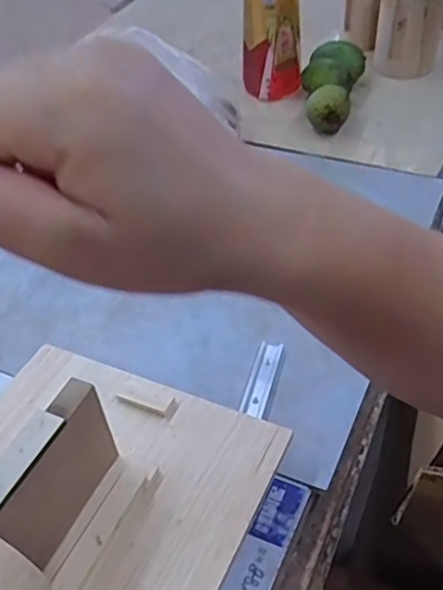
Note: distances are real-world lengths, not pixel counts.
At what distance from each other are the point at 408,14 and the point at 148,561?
0.702m

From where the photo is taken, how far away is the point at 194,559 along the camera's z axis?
0.356 meters

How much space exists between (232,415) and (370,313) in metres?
0.224

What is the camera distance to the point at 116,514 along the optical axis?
36.7 centimetres

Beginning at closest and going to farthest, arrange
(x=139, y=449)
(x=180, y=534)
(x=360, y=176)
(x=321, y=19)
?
1. (x=180, y=534)
2. (x=139, y=449)
3. (x=360, y=176)
4. (x=321, y=19)

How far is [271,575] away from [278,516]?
1.60 inches

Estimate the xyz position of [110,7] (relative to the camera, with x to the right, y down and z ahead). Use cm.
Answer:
(-19.4, -49.8, 111.4)

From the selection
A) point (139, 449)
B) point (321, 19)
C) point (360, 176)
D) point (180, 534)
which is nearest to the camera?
point (180, 534)

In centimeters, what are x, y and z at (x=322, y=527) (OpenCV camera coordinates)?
(7.0, 16.2, 42.0)

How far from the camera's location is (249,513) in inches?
14.75

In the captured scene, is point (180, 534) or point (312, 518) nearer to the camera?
point (180, 534)

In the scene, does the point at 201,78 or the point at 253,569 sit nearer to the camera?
the point at 253,569

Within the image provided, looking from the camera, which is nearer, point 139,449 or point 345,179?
point 139,449

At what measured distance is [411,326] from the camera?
0.229 m

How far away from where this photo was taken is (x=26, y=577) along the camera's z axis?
0.941 ft

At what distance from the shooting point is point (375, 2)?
84.7 cm

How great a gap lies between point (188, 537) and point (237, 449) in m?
0.067

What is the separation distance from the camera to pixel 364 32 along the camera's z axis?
889 millimetres

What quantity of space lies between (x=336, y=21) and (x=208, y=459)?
3.053ft

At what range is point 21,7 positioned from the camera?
1139 mm

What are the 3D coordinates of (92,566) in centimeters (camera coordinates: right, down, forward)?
(-7.4, 15.7, 34.6)

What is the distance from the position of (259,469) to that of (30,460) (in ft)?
0.497

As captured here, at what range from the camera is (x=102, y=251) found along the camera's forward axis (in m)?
0.173
